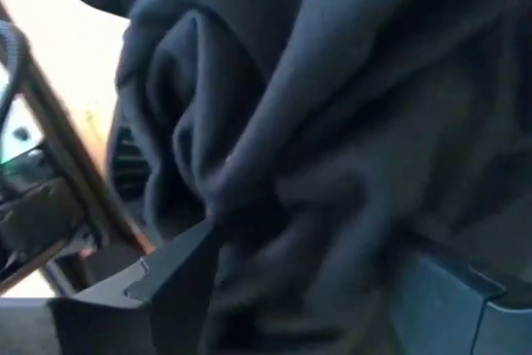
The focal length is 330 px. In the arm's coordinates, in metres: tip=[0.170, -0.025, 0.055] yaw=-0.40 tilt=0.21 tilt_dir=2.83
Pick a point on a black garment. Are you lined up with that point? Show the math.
Black garment: at (266, 190)
Spot straight below the gripper: (288, 231)
Offset right in the image ≈ -0.006 m
Offset up in the image ≈ 0.017 m
Image right, in the arm's axes = (cos(yaw), sin(yaw)) = (cos(-0.40), sin(-0.40)) = (0.921, -0.389)
Image up, in the arm's axes = (-sin(yaw), cos(yaw)) = (0.389, 0.921)
Move = offset right × image right + offset up × image up = -0.006 × (0.921, -0.389) + 0.017 × (0.389, 0.921) = (0.001, 0.018) m
Target = tip + move = (0.170, -0.025) + (0.001, 0.018) = (0.171, -0.007) m
Distance to move = √(0.001² + 0.018²) = 0.018 m
Lined up (within 0.02 m)? 0.018 < 0.02, so yes
